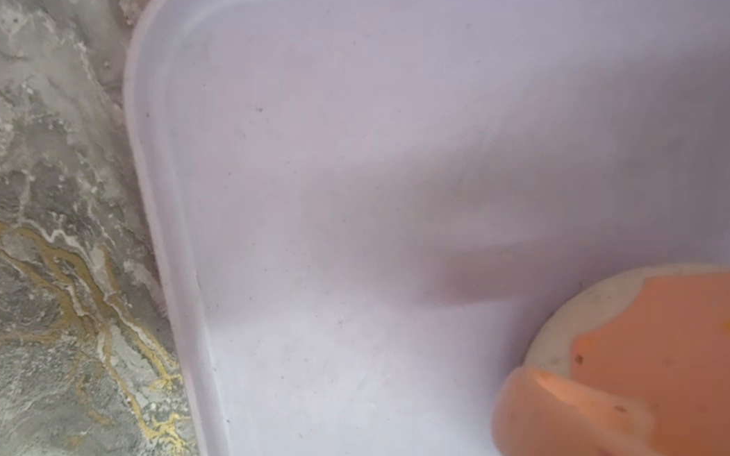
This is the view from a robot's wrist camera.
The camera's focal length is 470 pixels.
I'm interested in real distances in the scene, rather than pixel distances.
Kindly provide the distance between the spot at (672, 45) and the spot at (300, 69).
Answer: 11.6 centimeters.
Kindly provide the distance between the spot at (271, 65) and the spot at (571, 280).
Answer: 12.1 centimeters.
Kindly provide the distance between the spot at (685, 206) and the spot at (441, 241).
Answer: 8.5 centimeters.
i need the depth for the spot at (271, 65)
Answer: 13.6 centimeters.
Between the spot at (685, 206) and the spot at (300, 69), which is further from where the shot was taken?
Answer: The spot at (685, 206).
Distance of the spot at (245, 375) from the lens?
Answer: 14.5 centimeters.
